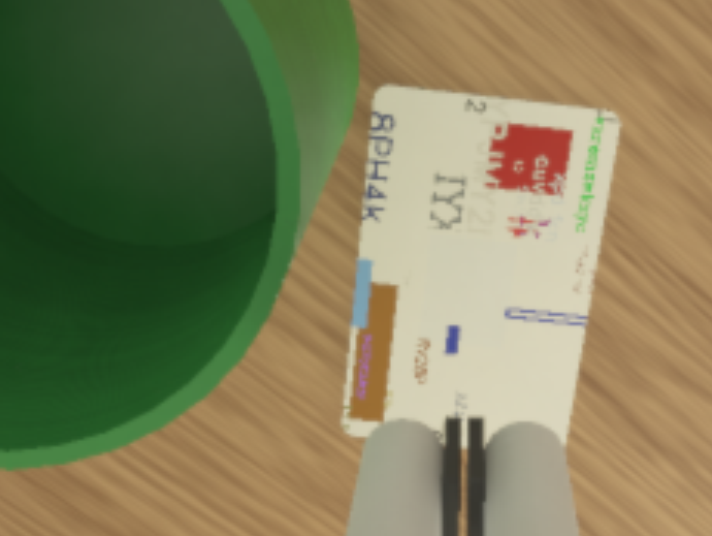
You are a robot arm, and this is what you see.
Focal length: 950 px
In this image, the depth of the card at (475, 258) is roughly 0.216 m.
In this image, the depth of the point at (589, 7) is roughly 0.193 m.
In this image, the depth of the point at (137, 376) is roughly 0.156 m.
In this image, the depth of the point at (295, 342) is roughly 0.229 m.
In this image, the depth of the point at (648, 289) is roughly 0.216 m.
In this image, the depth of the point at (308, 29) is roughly 0.144 m.
